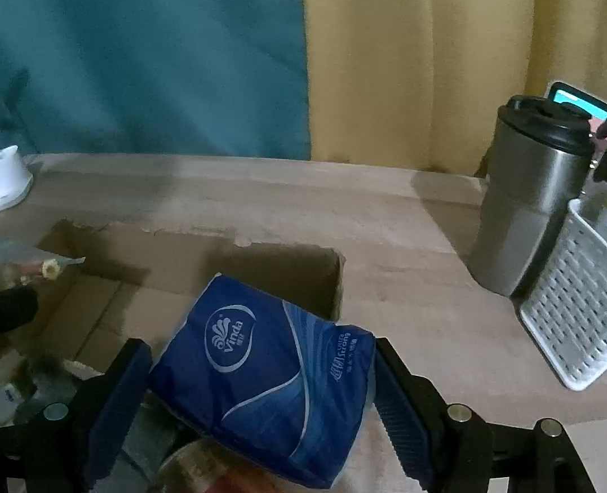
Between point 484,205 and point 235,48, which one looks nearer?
point 484,205

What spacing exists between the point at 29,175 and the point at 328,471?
24.86 inches

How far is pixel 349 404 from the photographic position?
0.096m

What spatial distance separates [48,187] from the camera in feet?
1.480

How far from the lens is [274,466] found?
0.278 feet

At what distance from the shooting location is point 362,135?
44.1cm

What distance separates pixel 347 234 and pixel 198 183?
8.43 inches

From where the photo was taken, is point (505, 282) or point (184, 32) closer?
point (505, 282)

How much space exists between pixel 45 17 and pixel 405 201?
0.581 metres

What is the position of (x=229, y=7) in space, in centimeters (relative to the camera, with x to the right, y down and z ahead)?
(-7.7, -28.4, 33.6)

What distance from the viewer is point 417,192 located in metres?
0.420

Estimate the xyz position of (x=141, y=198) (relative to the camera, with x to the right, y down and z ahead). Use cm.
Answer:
(-21.1, -6.5, 42.0)

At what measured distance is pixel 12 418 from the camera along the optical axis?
153 mm

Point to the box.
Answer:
[334,286]

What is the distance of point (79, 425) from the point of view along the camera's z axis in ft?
0.191

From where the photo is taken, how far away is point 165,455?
156 millimetres

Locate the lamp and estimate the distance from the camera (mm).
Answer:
(1,178), 403 mm

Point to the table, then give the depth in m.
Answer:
(430, 274), 0.313 m

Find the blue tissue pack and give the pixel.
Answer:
[267,376]

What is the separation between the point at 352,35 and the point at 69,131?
1.643 ft

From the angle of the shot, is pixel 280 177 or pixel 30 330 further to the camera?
pixel 280 177
